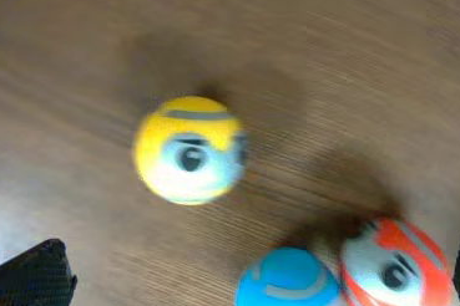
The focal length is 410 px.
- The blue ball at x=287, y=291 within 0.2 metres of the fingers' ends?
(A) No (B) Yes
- B
